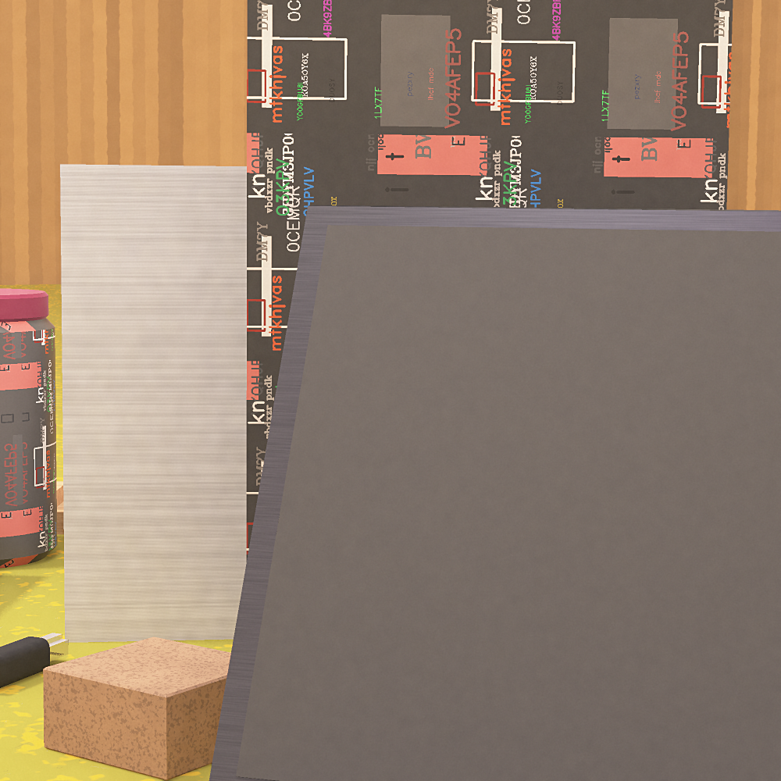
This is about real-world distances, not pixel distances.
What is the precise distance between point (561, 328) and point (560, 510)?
66mm

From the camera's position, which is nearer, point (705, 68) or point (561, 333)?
point (561, 333)

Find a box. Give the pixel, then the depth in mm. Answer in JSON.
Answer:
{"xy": [137, 706], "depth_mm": 636}

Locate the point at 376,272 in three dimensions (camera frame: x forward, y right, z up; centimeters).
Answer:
(63.5, -0.5, 4.2)

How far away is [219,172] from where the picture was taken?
2.658 feet

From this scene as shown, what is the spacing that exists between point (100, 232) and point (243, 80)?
3.551 m

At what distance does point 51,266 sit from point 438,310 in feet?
11.700

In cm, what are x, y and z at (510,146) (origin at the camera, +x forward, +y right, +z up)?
(73.9, 5.0, 10.1)

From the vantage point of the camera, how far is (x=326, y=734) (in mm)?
572

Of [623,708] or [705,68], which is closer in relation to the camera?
[623,708]

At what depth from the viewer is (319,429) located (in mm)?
615

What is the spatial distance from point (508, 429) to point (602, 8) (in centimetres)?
22.4

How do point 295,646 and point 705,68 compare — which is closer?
point 295,646

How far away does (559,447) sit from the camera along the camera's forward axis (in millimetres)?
592

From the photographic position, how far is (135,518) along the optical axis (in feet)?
2.699

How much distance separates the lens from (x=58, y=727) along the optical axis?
26.01 inches

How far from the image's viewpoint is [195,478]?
824 mm

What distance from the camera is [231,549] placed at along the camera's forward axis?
83.0 cm
